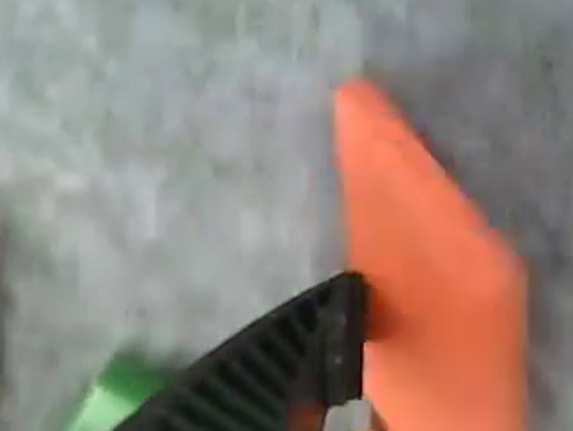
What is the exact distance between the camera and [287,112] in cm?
11.6

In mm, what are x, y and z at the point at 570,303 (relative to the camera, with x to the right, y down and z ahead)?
(43, 13, 120)

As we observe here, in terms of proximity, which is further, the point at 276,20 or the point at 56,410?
the point at 56,410

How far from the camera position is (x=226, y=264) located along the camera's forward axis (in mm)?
126

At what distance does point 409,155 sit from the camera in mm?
107

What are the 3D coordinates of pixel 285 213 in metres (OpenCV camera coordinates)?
(0.000, 0.000, 0.122)

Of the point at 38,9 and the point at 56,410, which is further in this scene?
the point at 56,410

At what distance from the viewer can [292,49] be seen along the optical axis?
11.3 centimetres

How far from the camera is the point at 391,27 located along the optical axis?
0.110 m

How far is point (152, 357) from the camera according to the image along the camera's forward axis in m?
0.134

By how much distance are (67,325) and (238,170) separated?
3.8cm

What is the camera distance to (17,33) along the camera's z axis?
117 mm

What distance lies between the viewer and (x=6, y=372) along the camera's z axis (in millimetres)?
138

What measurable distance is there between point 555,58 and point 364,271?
0.041 m

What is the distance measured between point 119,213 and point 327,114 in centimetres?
3.4

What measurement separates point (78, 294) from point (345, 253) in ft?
0.136

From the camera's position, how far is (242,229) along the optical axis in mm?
123

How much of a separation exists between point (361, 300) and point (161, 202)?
3.3 centimetres

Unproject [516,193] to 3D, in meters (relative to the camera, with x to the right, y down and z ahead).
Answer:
(0.033, -0.003, 0.116)
